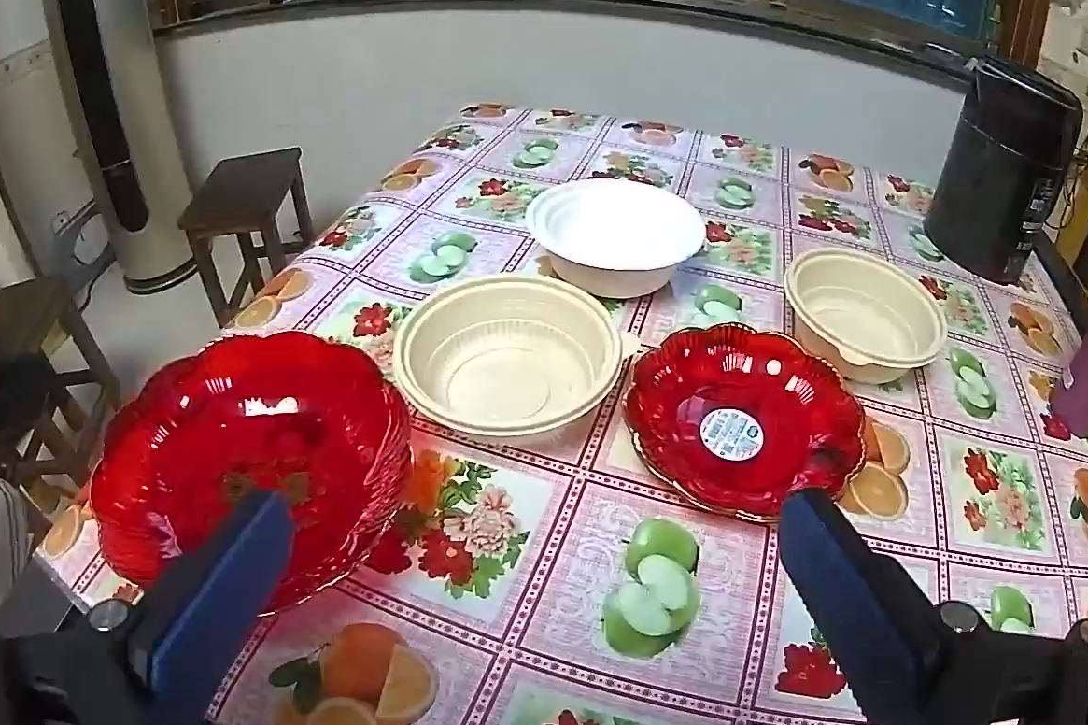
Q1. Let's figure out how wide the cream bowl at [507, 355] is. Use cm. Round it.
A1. Best guess: 15 cm.

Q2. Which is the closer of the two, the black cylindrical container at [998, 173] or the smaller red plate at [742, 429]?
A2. The smaller red plate, by the look of it.

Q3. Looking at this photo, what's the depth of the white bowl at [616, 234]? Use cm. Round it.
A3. Maybe 50 cm.

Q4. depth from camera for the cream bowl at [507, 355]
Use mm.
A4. The cream bowl at [507, 355] sits about 418 mm away.

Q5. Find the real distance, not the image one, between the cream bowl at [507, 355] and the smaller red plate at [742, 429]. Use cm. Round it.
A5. Around 17 cm.

